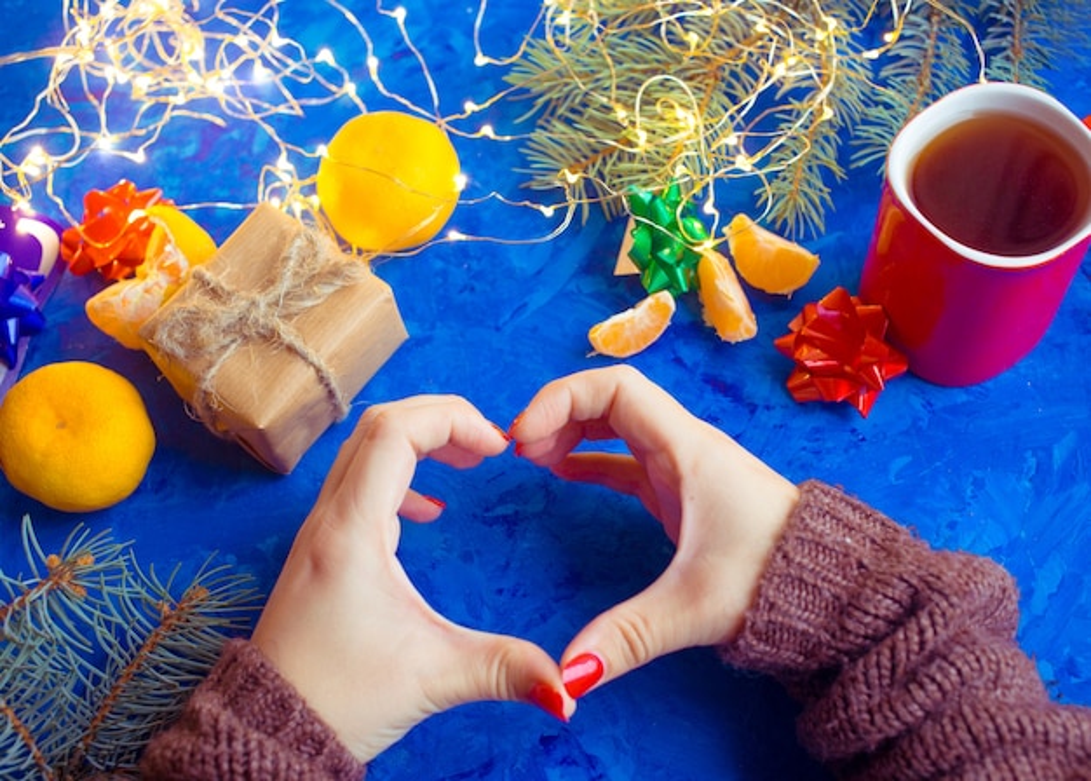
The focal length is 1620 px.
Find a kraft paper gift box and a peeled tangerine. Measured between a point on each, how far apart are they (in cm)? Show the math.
Kraft paper gift box: pixel (276, 337), depth ≈ 70.1 cm
Peeled tangerine: pixel (152, 276), depth ≈ 72.8 cm
Difference across the image ≈ 6.6 cm
Depth difference = 72.8 - 70.1 = 2.7 cm
Total distance = √(difference across the image² + depth difference²) = √(6.6² + 2.7²) = 7.1 cm
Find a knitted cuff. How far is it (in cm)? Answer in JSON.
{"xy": [826, 588], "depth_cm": 62.8}
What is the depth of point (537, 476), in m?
0.725
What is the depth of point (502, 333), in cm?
75.8
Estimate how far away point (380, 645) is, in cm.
61.6
